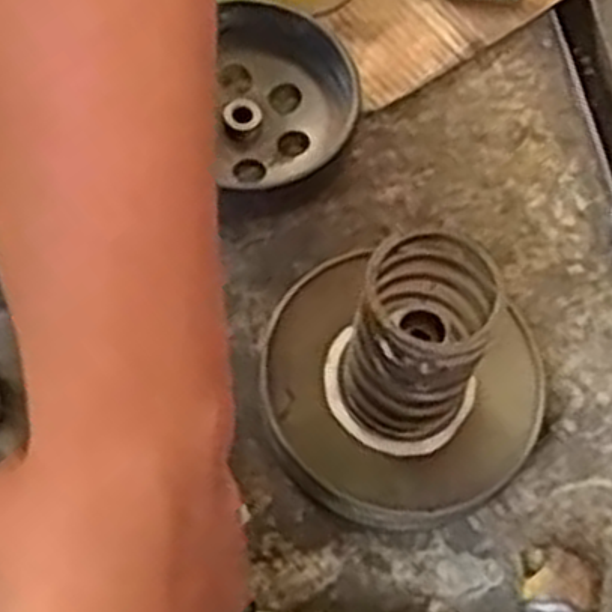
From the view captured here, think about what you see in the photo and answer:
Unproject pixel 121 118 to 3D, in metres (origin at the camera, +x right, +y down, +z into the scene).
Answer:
(-0.045, -0.046, 0.275)

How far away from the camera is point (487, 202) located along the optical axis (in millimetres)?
654

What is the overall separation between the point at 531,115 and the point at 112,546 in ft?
1.50

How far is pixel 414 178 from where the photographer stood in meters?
0.66

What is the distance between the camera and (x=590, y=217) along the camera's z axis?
651 millimetres

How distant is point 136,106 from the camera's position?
0.904ft

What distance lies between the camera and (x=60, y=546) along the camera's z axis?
0.30 meters

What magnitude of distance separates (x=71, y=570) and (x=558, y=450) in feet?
1.13

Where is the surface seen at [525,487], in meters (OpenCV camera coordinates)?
(0.107, 0.088, 0.581)

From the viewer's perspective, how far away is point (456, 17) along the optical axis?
2.319ft

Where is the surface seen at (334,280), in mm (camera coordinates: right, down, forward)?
(14, -13, 582)

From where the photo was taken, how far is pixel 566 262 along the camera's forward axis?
63.9cm

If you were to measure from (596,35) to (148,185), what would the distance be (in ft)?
1.66

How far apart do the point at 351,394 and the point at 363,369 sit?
0.046ft

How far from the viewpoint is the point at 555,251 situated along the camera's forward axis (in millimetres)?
642

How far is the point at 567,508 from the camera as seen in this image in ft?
1.90

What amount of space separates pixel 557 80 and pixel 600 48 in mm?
41
